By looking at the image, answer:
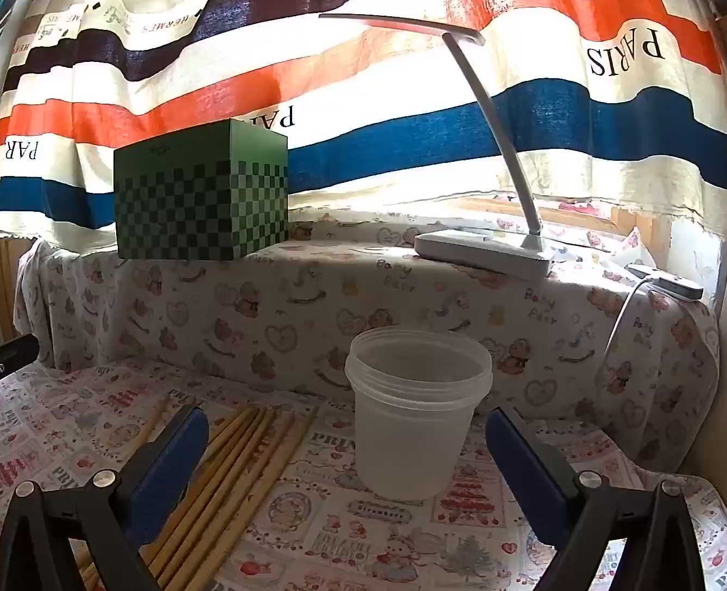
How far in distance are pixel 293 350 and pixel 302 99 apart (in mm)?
326

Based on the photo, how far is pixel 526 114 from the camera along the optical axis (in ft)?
0.790

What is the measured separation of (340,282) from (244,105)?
29.9 cm

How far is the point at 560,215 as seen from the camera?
1.253ft

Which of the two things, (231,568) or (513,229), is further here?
(513,229)

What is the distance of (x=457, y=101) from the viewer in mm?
319

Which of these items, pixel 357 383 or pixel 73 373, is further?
pixel 73 373

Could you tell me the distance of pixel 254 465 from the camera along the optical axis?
0.744 ft

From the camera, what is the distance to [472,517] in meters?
0.184

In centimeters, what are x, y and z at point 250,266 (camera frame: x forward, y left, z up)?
(30.9, 10.9, 2.9)

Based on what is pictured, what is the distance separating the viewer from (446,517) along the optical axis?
0.610 feet

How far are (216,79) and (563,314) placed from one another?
46.8 cm

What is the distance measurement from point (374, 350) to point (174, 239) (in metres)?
0.227

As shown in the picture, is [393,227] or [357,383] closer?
[357,383]

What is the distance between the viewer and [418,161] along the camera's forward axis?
0.365m

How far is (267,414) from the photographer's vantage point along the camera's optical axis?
29.6 cm

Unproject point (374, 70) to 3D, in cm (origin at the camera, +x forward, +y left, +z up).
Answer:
(33.9, -1.7, 27.3)

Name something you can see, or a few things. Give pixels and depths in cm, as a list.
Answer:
- tablecloth (403, 542): 16.6 cm
- plastic cup (416, 412): 17.5 cm
- green checkered box (202, 195): 27.4 cm
- white desk lamp (484, 249): 27.2 cm
- striped curtain (403, 108): 34.5 cm
